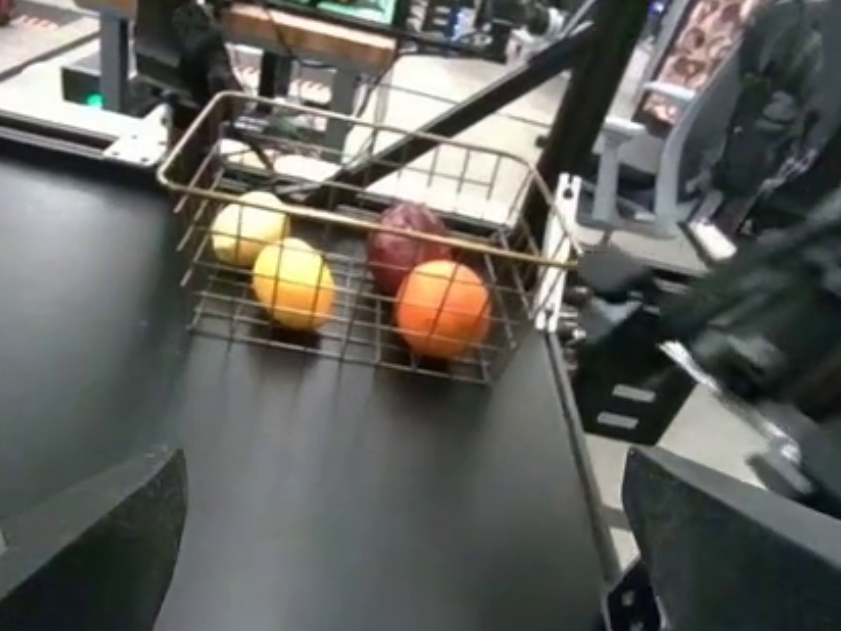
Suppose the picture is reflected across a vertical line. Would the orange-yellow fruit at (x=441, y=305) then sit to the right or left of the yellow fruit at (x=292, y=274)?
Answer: Left
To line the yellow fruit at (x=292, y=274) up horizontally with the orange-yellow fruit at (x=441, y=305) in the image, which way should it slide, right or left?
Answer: Right
